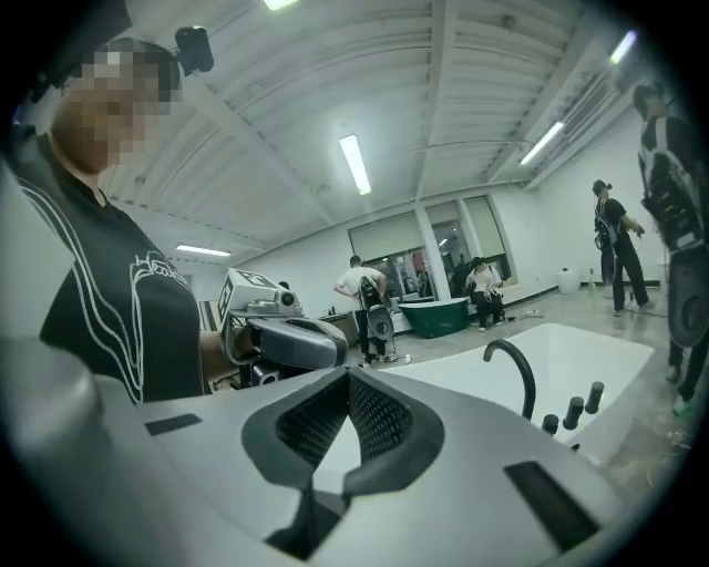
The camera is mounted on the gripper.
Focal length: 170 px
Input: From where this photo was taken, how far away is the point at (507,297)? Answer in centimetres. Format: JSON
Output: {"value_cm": 265.7}
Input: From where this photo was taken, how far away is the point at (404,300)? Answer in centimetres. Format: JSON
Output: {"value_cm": 344.8}
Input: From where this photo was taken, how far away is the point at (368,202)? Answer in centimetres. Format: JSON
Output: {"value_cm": 313.6}
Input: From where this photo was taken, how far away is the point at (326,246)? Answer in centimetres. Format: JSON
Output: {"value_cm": 362.0}
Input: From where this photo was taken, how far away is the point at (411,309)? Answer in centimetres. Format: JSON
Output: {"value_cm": 265.5}
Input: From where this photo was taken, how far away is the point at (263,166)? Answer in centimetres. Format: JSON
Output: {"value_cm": 162.4}
